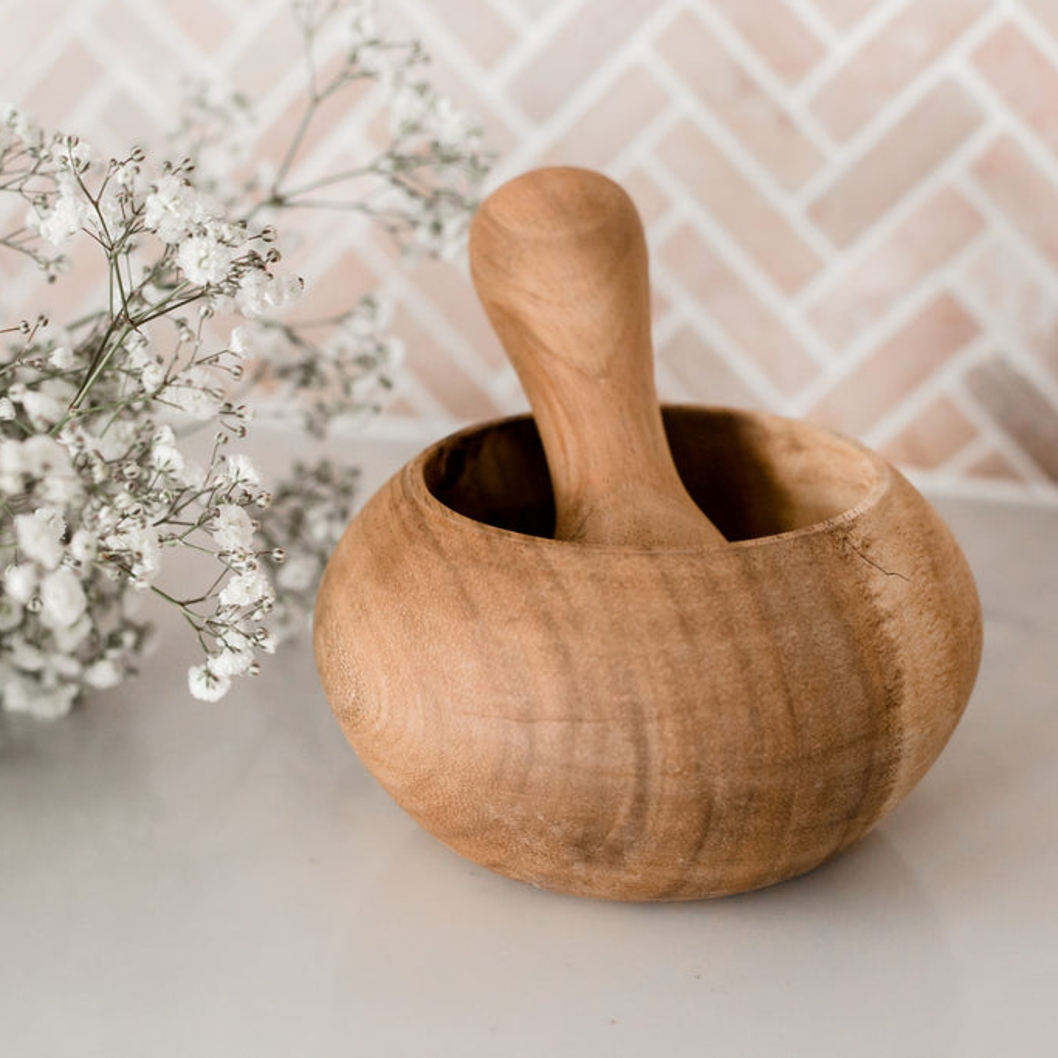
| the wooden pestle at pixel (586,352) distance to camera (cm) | 39.5 |
